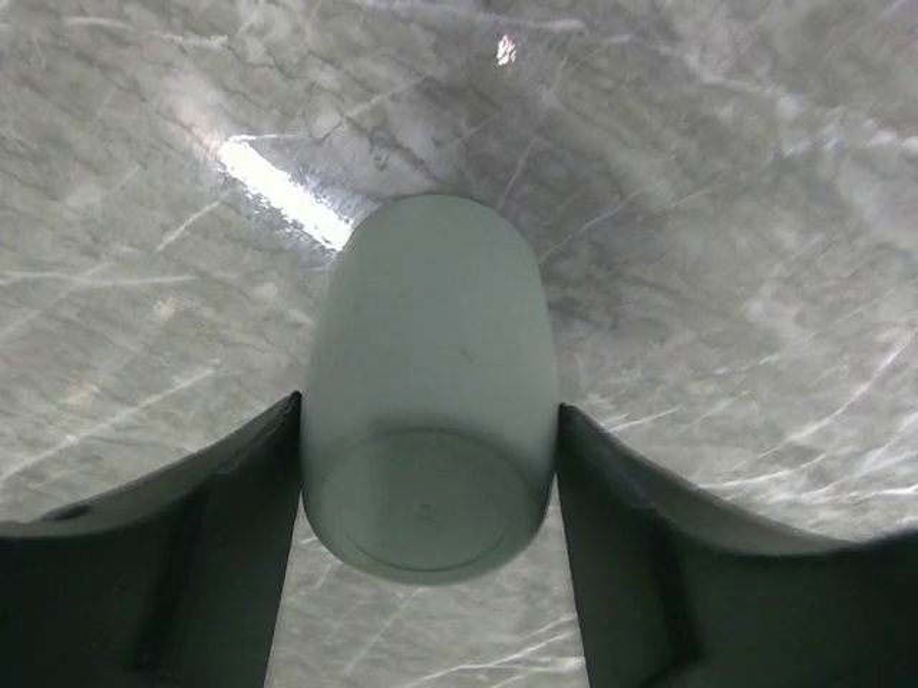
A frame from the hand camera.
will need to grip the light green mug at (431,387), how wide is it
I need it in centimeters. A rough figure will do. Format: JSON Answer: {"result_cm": 6}
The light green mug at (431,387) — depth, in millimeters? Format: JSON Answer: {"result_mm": 116}
